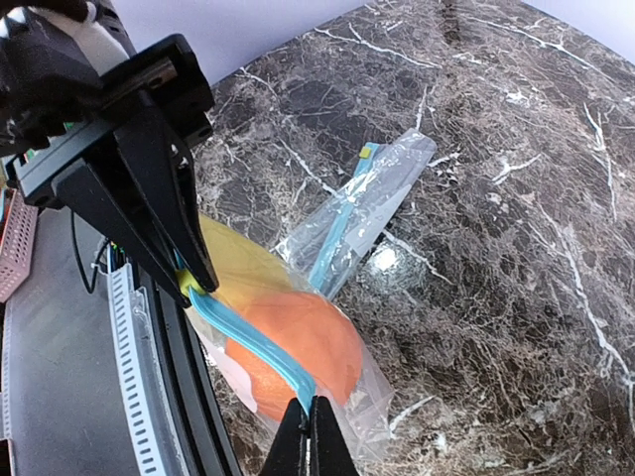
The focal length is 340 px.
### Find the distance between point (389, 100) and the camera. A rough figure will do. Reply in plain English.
Along the camera's viewing axis, point (389, 100) is 40 cm out.

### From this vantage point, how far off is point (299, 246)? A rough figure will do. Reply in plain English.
Along the camera's viewing axis, point (299, 246) is 34 cm out.

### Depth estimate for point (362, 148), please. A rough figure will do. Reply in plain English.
The camera is separated from point (362, 148) by 38 cm.

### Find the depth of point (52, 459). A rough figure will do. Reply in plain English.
Looking through the camera, point (52, 459) is about 31 cm away.

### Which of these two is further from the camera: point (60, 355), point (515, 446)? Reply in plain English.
Of the two, point (60, 355) and point (515, 446), the farther is point (60, 355).

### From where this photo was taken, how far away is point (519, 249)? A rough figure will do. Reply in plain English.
Looking through the camera, point (519, 249) is about 26 cm away.

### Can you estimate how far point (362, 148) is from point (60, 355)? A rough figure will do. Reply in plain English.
Measured in 3D, the distance from point (60, 355) to point (362, 148) is 52 cm.

